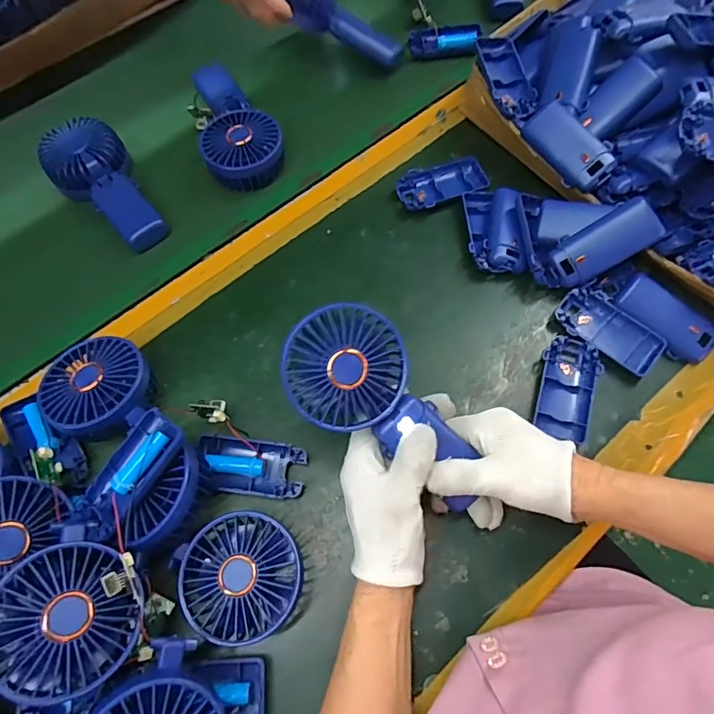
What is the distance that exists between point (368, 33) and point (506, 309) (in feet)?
1.266

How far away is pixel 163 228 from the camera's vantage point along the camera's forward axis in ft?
1.695

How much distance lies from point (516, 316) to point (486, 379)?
0.074 metres

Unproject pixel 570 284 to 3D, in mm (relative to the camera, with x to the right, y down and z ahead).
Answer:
(201, -68, 466)

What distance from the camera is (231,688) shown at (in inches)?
13.74

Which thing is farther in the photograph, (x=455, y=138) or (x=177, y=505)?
(x=455, y=138)

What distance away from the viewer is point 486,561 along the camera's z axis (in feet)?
1.283

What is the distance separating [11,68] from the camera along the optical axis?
617 millimetres

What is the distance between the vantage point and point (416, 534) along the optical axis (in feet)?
1.099

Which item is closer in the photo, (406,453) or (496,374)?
(406,453)

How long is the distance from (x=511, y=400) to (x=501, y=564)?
138 mm

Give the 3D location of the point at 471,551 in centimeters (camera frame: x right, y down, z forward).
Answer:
(9.1, 15.4, 39.2)

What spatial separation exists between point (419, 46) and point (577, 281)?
37.6 centimetres

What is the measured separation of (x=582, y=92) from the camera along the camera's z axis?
485mm

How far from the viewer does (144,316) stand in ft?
1.563

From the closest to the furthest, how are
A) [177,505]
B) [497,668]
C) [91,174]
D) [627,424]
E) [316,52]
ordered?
1. [497,668]
2. [177,505]
3. [627,424]
4. [91,174]
5. [316,52]

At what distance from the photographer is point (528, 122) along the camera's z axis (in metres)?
0.496

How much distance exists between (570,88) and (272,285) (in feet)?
1.148

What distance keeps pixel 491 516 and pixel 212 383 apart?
0.871ft

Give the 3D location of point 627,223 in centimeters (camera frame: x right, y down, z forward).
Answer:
(23.9, -11.8, 43.8)

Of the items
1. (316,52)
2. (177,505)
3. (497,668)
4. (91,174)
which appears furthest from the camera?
(316,52)

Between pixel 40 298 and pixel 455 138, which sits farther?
pixel 40 298

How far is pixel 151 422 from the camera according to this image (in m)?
0.382
